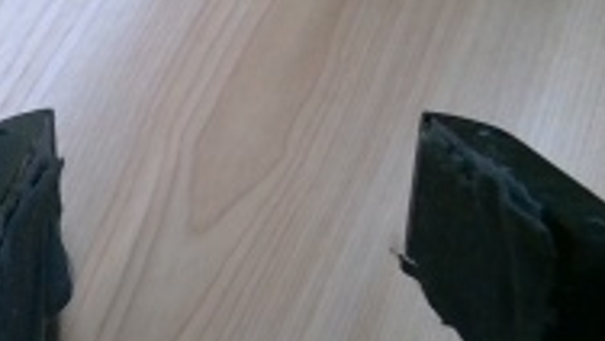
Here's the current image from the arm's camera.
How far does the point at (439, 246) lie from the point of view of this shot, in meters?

0.101m.

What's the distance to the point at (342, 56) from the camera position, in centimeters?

20.7cm.

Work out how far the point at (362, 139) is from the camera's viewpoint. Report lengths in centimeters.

20.1cm.

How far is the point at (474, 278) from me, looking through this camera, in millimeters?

93mm.

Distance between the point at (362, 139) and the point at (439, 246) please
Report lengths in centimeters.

10.2cm.

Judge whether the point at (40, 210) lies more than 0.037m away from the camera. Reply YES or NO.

YES.

